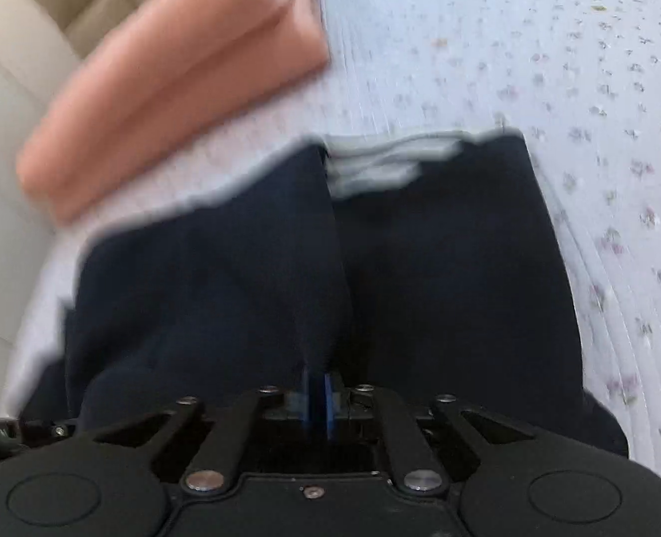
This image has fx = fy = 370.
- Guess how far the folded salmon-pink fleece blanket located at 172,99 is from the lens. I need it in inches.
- 18.0 in.
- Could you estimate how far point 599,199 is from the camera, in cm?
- 18.7 cm.
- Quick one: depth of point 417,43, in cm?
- 36.6 cm.
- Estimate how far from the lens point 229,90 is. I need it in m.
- 0.447 m.
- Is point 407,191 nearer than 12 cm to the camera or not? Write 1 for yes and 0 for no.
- 0
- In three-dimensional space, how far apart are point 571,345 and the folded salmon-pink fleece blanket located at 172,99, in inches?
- 21.1 in.
